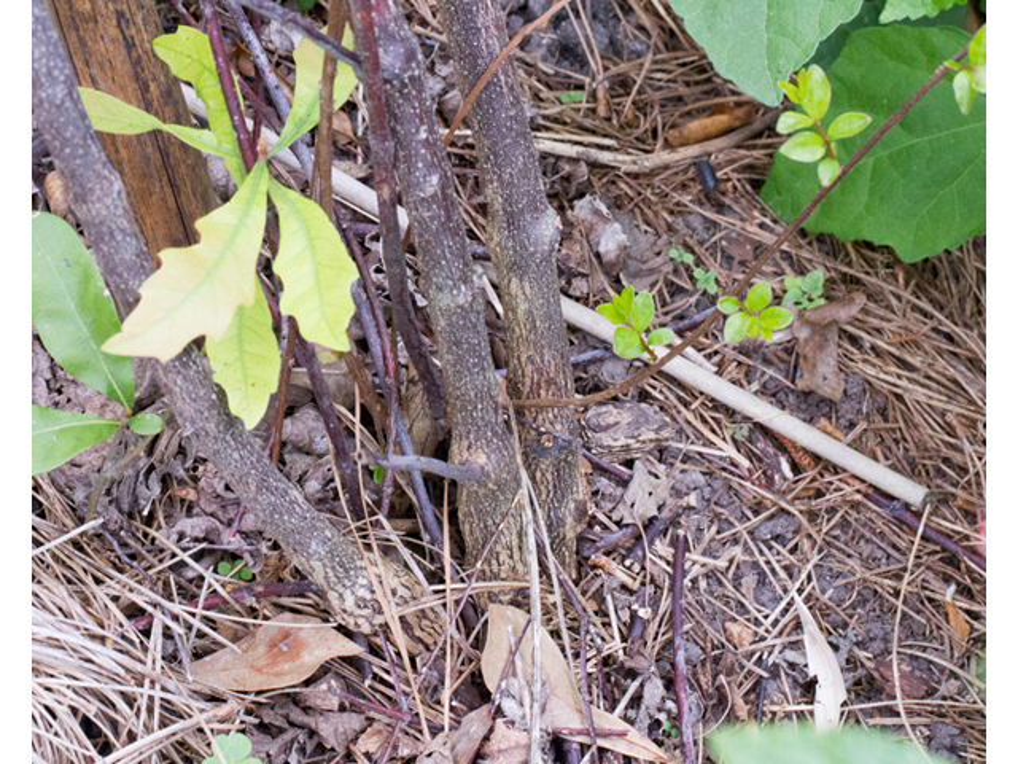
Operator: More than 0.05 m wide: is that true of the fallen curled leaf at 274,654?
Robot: No
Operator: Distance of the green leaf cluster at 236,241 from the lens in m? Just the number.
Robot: 0.311
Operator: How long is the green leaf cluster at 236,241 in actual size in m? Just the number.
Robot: 0.147
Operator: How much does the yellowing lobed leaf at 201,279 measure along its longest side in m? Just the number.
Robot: 0.079
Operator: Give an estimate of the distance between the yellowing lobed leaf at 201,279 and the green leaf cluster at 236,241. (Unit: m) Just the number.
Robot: 0.019
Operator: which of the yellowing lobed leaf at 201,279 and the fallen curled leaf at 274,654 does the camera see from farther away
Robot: fallen curled leaf
